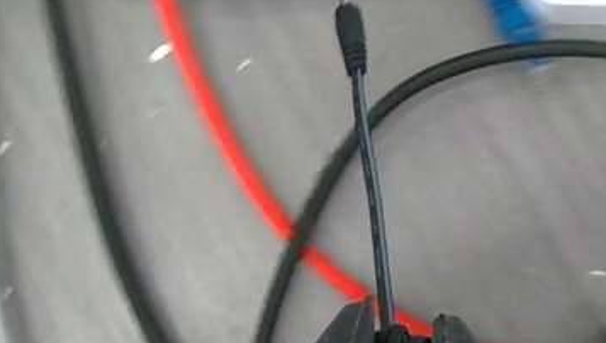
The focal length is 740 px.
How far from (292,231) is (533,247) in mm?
85

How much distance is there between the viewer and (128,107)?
0.889 ft

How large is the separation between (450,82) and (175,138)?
0.099 meters

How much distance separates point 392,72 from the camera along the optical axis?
266mm

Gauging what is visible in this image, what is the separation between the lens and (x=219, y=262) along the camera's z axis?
26.0cm

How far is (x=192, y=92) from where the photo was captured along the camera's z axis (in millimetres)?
270

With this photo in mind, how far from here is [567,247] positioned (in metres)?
0.251

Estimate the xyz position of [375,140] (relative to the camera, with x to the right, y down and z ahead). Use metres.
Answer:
(0.027, -0.011, 0.263)

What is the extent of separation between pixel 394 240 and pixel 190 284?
0.236 feet

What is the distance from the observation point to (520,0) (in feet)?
0.841

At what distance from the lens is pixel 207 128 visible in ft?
0.878

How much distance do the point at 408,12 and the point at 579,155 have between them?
3.18 inches

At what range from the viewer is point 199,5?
275mm

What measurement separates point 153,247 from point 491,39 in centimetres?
14.1

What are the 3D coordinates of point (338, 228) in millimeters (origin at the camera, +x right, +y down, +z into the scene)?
(13, 20, 258)

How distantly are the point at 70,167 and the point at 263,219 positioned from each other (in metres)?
0.069

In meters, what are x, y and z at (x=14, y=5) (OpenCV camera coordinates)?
(-0.099, -0.057, 0.280)

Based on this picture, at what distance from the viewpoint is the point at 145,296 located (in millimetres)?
258
